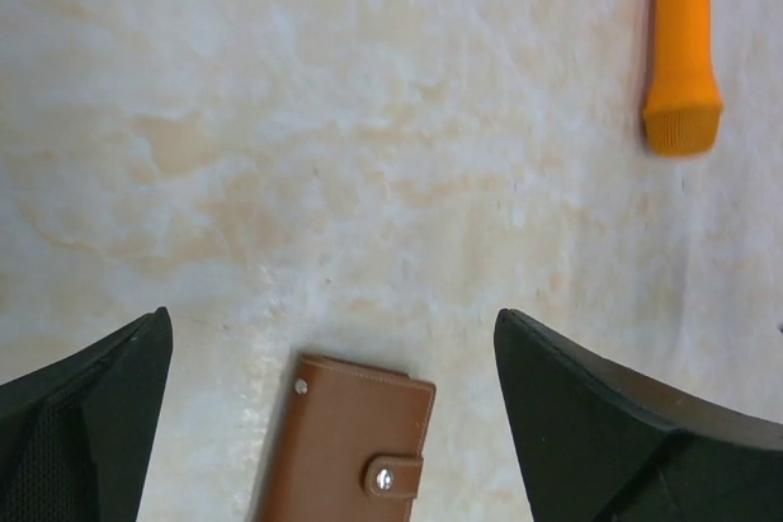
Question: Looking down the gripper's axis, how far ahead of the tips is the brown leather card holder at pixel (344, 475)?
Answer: In the pointing direction, the distance still to close between the jaws and the brown leather card holder is 0.010 metres.

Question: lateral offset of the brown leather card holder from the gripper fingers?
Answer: Taken left-right from the claw, the brown leather card holder is located 0.006 metres right.

